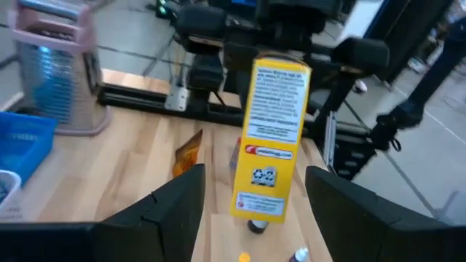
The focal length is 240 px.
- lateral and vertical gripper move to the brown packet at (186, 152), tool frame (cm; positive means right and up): (-9.5, -11.6)
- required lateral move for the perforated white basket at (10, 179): left
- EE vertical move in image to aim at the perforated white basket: down
